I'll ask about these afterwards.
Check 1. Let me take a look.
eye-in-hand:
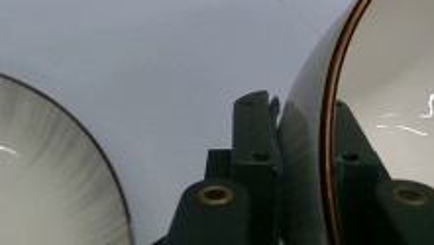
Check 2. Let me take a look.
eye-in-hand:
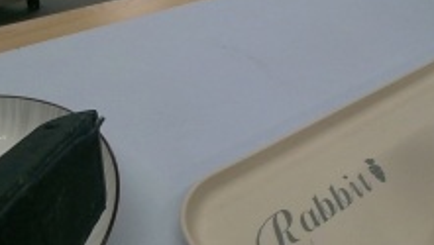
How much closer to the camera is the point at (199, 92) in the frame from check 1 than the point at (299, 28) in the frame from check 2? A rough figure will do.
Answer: 7 inches
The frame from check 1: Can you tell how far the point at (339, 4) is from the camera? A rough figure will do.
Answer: 11 inches
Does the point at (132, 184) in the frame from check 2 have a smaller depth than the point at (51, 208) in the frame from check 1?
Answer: no
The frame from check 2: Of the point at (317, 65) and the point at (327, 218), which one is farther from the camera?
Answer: the point at (317, 65)
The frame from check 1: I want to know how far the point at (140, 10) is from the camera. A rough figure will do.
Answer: 10 inches
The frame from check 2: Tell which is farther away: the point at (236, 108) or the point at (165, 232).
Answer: the point at (236, 108)
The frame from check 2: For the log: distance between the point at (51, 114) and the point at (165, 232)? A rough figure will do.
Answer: 4 inches
